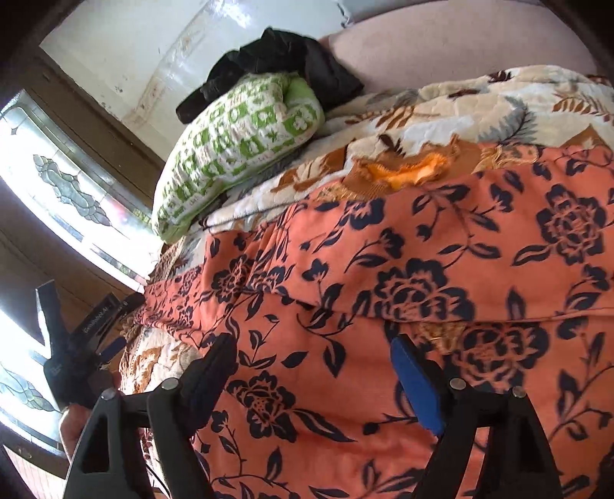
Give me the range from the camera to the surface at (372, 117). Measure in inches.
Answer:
~13.5 inches.
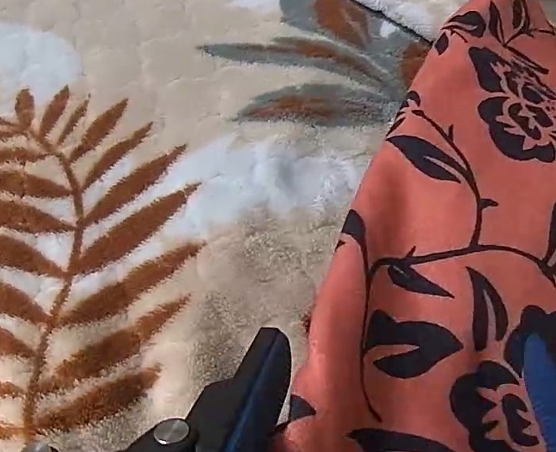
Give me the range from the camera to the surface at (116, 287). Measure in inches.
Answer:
~6.2 inches.
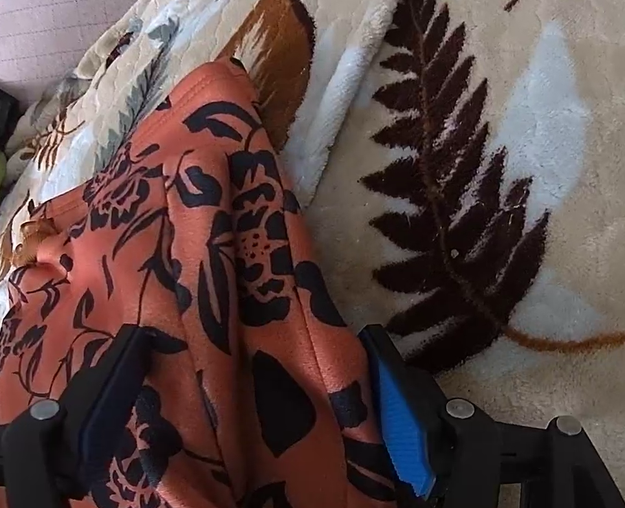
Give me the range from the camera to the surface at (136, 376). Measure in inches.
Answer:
~3.9 inches.
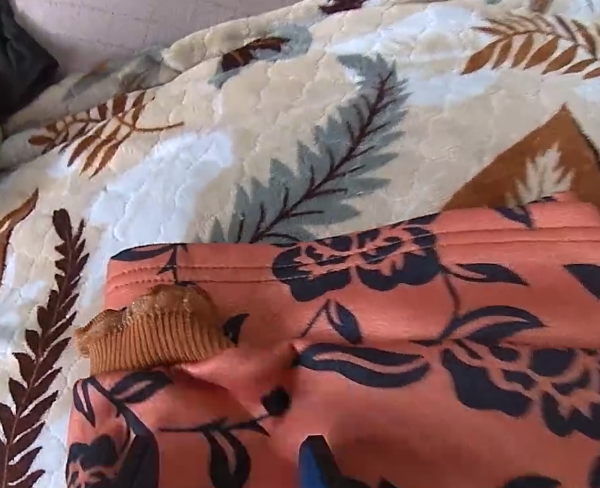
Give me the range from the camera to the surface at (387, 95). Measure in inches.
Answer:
~9.5 inches.
